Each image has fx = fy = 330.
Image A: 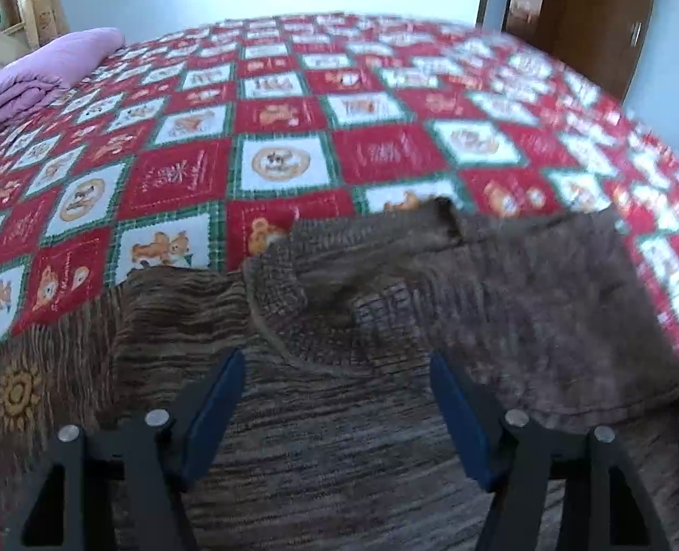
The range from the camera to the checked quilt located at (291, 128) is 11.6 in.
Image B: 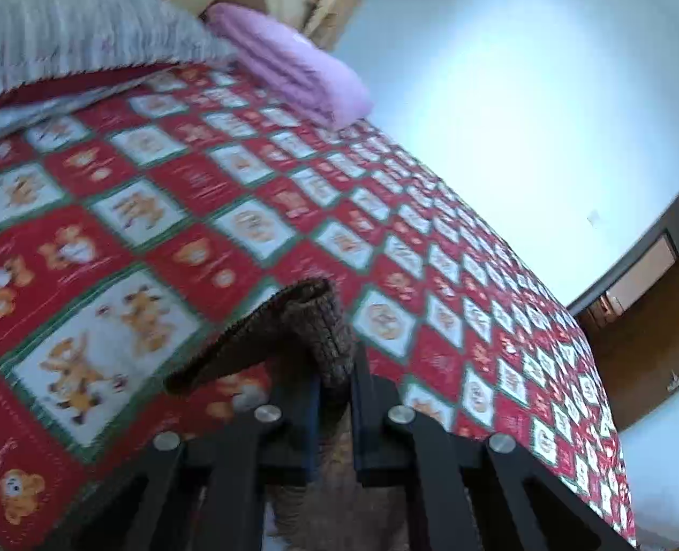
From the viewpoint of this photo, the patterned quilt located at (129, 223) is 9.6 in away.
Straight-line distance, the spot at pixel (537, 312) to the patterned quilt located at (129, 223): 39.2 in.
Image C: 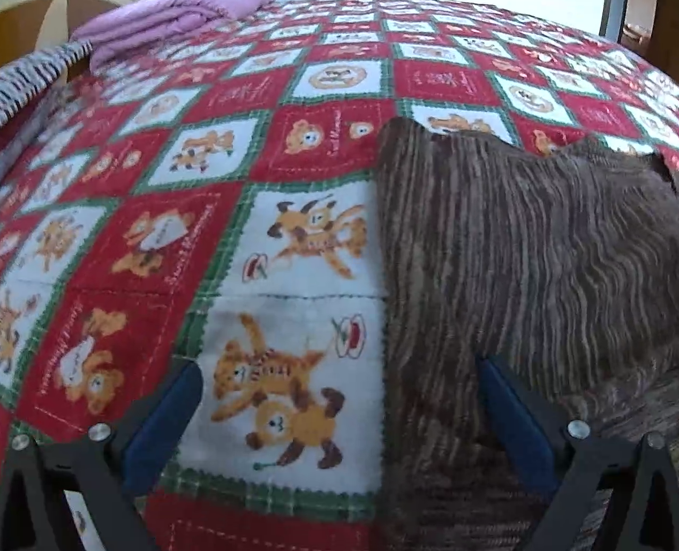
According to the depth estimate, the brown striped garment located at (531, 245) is 5.2 in from the camera.
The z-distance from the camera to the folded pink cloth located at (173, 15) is 20.2 in.
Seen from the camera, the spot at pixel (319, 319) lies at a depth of 4.9 in.
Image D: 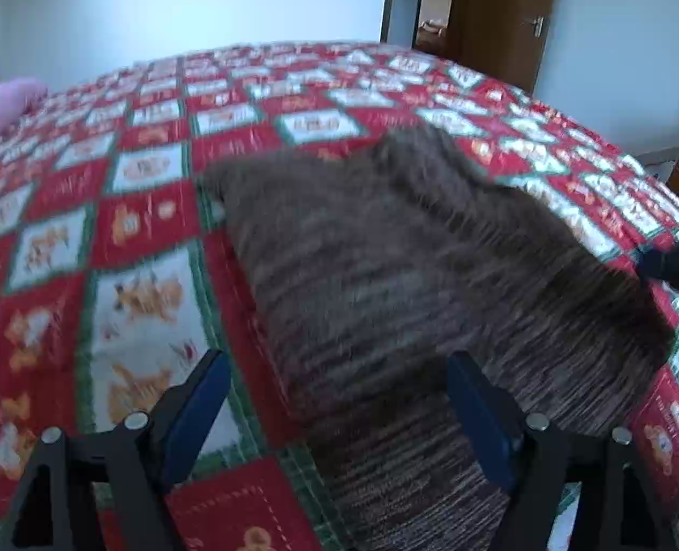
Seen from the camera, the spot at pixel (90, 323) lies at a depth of 6.3 in.
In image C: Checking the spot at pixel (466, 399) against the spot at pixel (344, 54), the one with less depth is the spot at pixel (466, 399).
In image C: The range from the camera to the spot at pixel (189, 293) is 5.4 in.
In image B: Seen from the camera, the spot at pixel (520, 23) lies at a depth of 49.7 in.
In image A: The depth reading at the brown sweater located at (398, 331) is 6.7 in.
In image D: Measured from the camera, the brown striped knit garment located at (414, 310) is 5.2 in away.
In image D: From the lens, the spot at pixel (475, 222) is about 7.5 in away.
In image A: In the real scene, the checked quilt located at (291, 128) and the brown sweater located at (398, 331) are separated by 9.0 in, point to point.
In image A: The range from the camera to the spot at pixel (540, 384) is 5.7 in.
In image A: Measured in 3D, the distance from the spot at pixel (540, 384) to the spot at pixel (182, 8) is 75.4 in.
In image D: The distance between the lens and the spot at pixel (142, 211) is 9.4 in.
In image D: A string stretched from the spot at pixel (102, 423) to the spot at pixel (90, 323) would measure 2.7 in.
